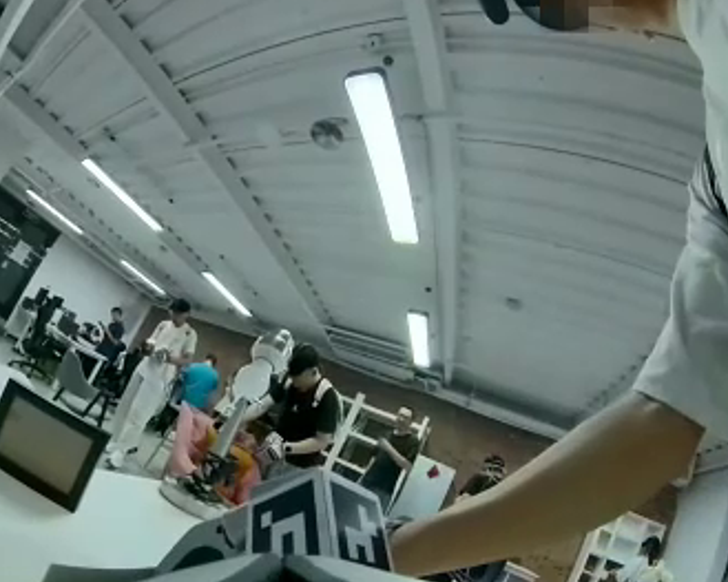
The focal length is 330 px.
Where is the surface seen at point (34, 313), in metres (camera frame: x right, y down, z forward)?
(-4.538, 0.010, 3.305)

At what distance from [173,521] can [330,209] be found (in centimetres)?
292.8

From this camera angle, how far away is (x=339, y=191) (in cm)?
285.4

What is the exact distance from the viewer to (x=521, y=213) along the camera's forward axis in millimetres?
2358

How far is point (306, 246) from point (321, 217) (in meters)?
0.594

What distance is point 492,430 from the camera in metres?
4.366

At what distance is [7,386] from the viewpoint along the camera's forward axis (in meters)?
0.241

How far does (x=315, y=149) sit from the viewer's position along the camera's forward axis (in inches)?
100.17

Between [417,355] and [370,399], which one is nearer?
[417,355]

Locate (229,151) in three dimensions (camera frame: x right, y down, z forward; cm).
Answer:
(-110.7, -127.3, 279.7)

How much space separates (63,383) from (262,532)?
8.527 feet

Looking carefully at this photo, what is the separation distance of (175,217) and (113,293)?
1643 millimetres

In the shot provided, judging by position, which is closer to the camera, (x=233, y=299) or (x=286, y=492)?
(x=286, y=492)

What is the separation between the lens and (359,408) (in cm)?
455.9

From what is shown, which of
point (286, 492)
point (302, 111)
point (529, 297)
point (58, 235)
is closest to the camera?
point (286, 492)

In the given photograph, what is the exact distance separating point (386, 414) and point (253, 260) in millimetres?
2787

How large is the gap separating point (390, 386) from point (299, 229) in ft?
8.675

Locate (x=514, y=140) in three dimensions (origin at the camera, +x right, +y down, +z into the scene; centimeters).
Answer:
(86.9, -87.3, 194.5)

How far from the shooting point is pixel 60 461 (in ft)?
0.800

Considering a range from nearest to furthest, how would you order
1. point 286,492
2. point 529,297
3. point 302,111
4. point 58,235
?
1. point 286,492
2. point 302,111
3. point 529,297
4. point 58,235

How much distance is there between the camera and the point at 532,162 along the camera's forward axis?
2014mm

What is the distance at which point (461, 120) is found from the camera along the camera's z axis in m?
1.747

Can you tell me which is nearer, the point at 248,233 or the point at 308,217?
the point at 308,217
